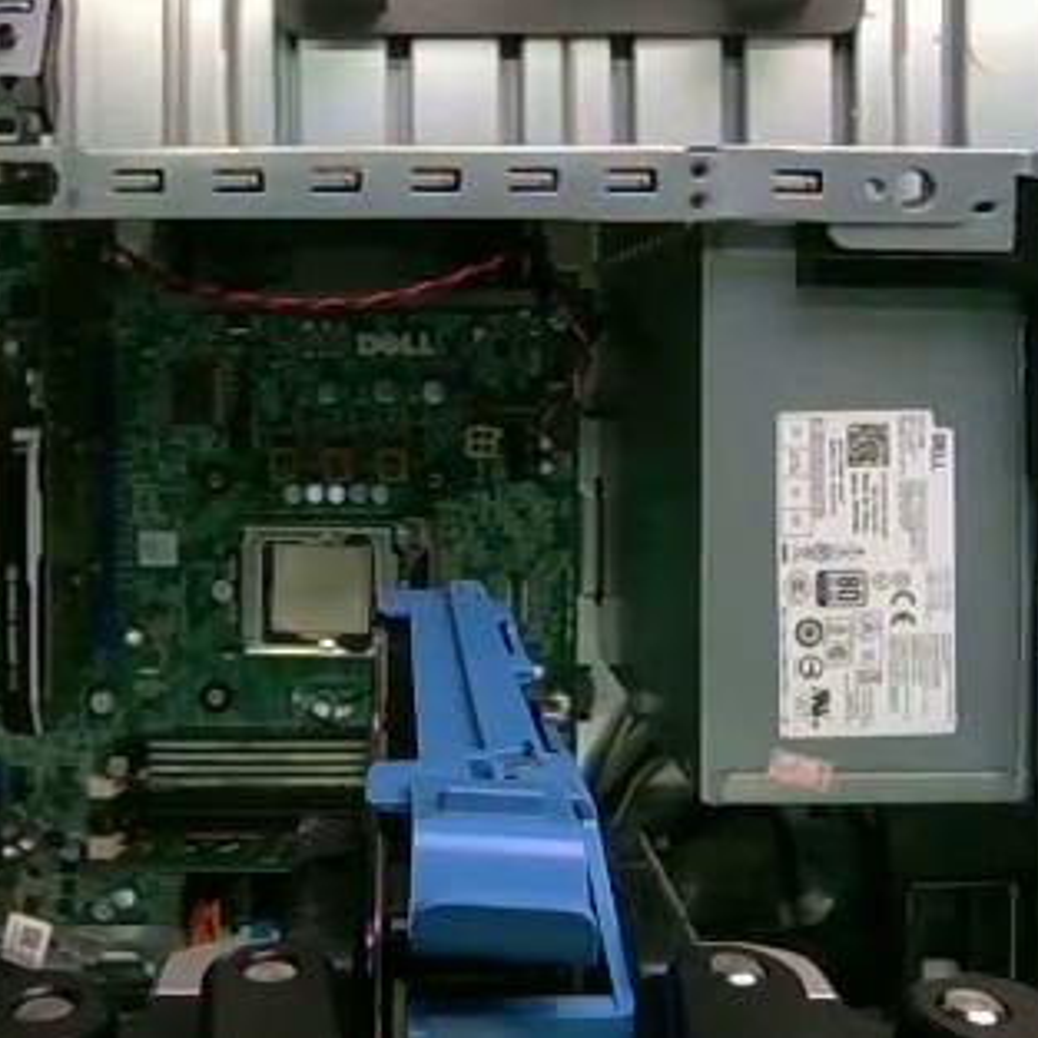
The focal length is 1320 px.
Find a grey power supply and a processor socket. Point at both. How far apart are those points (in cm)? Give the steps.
Grey power supply: pixel (863, 545), depth ~ 31.0 cm
Processor socket: pixel (323, 591), depth ~ 44.3 cm
Difference in the image plane ~ 14.0 cm
Depth difference = 44.3 - 31.0 = 13.3 cm
Distance = sqrt(difference in the image plane**2 + depth difference**2) = sqrt(14.0**2 + 13.3**2) = 19.3 cm
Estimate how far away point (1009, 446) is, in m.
0.310
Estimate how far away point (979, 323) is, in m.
0.310
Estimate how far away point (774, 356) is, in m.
0.310
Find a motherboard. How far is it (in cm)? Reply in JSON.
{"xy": [237, 509], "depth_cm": 44.7}
